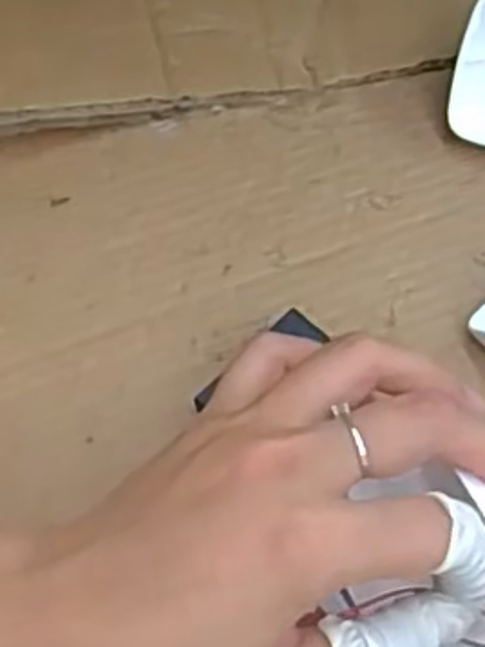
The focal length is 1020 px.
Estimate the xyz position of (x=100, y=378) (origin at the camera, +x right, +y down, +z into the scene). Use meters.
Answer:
(-0.050, 0.019, 0.365)

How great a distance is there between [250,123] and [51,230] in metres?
0.090

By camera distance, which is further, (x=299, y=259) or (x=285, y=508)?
(x=299, y=259)

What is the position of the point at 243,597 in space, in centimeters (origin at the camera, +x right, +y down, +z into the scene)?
(0.0, 6.6, 24.7)

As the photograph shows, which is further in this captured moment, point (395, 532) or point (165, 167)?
point (165, 167)

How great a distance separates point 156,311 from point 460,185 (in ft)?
0.416

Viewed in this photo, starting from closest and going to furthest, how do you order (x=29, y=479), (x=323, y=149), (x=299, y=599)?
(x=299, y=599)
(x=29, y=479)
(x=323, y=149)

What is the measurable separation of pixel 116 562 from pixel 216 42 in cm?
23.8

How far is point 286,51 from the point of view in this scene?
42.0 cm

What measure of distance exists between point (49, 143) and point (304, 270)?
0.376 feet

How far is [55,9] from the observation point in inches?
16.74

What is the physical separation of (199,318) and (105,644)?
146mm

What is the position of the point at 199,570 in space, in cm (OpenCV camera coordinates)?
(-1.0, 6.0, 25.0)

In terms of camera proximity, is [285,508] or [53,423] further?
[53,423]

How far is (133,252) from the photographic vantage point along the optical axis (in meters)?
0.386

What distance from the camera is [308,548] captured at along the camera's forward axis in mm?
248

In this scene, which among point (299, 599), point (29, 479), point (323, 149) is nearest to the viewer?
point (299, 599)

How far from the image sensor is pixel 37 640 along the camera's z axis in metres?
0.260

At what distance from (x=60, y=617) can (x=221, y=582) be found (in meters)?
0.043

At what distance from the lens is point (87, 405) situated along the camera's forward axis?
0.360 metres

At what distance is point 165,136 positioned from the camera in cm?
40.9

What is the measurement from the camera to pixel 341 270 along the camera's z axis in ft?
1.244

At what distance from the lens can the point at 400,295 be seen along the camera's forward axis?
0.375 m
